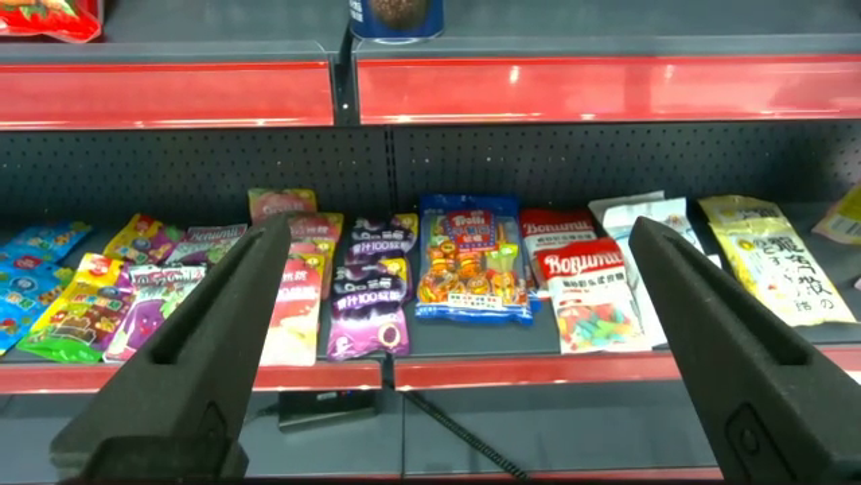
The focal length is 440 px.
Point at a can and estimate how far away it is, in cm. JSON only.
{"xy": [408, 27], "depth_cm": 28.1}
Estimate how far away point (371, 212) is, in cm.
74.4
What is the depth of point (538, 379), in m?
0.59
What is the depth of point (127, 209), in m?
0.75
